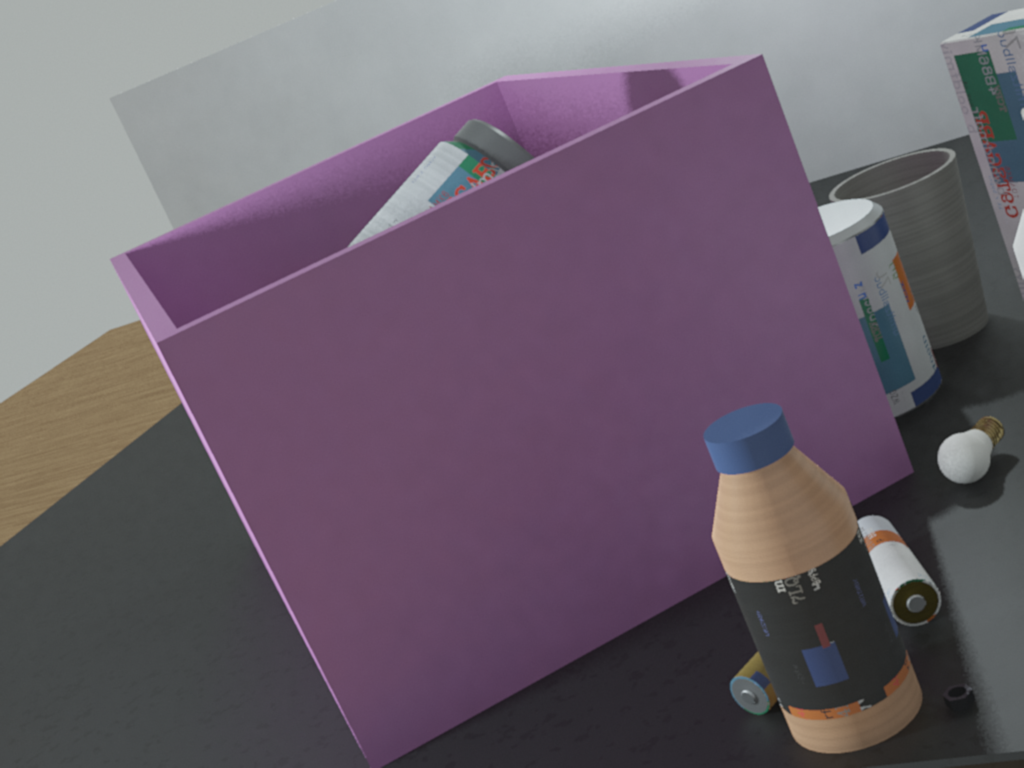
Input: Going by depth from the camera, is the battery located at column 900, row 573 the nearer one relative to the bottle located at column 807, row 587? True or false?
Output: False
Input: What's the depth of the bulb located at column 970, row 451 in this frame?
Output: 27.9 inches
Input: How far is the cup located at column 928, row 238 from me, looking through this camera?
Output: 33.9 inches
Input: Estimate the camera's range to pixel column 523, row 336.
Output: 26.9 inches
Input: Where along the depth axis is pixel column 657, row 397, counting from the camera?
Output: 27.9 inches
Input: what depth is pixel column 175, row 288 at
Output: 40.1 inches
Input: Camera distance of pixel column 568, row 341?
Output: 27.2 inches
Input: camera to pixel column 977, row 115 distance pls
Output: 30.2 inches
